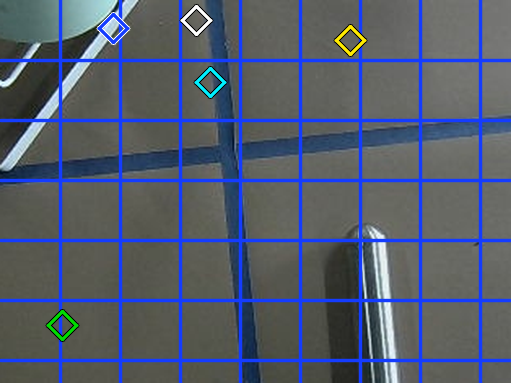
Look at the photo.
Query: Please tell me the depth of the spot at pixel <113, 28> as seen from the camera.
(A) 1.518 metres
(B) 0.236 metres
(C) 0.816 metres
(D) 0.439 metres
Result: D
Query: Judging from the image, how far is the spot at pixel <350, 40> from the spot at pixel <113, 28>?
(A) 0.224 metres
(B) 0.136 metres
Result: B
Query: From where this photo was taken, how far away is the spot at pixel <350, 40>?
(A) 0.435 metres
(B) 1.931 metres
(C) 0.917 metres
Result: A
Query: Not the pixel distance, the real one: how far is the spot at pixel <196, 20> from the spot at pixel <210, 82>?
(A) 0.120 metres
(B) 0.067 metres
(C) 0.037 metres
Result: C
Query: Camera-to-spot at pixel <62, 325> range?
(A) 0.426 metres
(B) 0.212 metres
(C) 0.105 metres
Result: A
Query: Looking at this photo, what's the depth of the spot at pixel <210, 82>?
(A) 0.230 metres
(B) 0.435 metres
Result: B
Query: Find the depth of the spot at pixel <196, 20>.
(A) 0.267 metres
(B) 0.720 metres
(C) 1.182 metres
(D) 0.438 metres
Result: D
